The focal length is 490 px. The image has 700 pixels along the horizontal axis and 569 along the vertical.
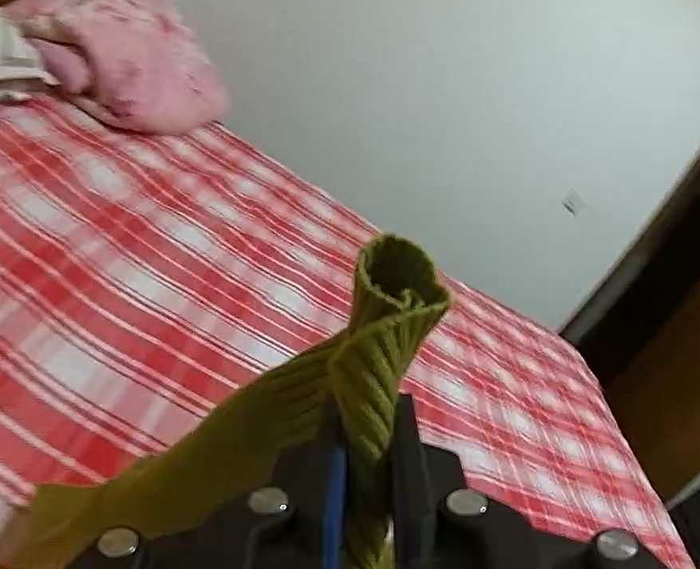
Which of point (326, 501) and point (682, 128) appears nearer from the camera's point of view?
point (326, 501)

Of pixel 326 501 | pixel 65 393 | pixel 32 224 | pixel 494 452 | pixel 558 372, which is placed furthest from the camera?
pixel 558 372

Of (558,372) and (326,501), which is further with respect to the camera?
(558,372)

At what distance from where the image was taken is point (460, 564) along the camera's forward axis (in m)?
0.07

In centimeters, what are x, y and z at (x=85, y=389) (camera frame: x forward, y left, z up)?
(34.7, 21.4, -8.5)

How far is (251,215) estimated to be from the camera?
838mm

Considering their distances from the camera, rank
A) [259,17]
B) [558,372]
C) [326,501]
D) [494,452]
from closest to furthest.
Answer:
1. [326,501]
2. [494,452]
3. [558,372]
4. [259,17]

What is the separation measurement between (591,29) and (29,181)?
7.087 ft

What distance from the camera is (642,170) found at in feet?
6.76

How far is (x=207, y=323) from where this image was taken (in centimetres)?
52.0

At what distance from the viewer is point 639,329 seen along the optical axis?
3.60 m

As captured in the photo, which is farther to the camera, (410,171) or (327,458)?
(410,171)

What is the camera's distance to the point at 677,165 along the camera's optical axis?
80.42 inches

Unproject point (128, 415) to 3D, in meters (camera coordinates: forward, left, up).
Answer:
(0.356, 0.179, -0.105)

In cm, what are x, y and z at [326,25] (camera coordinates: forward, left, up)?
(171.0, 9.7, 100.6)

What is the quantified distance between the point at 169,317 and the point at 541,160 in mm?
1974

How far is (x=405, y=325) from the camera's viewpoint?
0.343 ft

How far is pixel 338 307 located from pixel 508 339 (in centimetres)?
64.3

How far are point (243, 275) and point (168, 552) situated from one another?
0.60 m

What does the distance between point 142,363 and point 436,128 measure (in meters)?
1.79

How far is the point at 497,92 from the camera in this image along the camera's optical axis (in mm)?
1893

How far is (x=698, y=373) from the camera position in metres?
2.23

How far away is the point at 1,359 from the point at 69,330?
0.08 m
